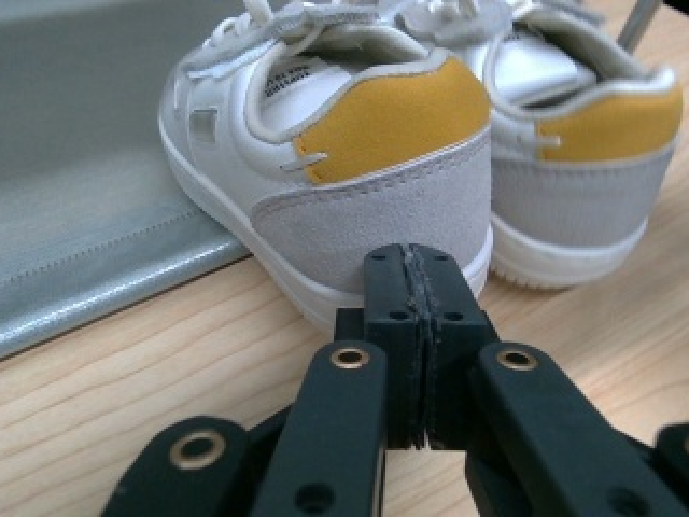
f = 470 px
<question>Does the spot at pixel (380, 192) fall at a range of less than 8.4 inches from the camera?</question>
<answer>Yes.</answer>
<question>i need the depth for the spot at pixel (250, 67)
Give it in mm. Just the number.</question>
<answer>112</answer>
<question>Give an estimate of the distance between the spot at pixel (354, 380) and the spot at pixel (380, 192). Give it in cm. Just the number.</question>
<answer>3.7</answer>
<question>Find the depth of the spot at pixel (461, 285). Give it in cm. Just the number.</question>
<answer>8.5</answer>
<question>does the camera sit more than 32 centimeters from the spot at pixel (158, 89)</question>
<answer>No.</answer>
